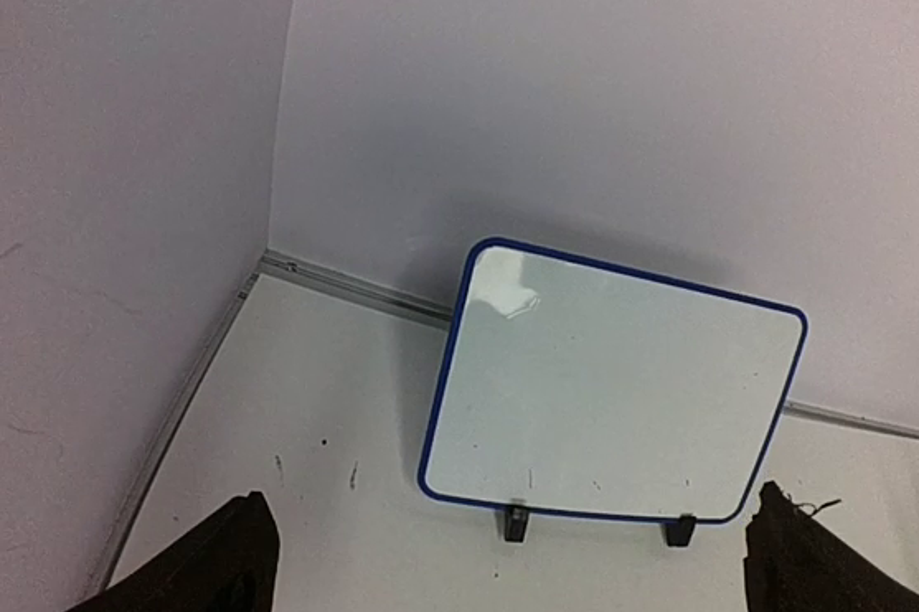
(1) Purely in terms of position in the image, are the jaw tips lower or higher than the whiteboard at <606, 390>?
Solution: lower
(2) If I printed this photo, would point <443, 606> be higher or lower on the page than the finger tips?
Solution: lower
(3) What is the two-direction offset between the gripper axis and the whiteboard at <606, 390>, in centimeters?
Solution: 6.9 cm right and 19.1 cm down
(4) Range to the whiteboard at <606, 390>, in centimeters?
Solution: about 41.7 cm
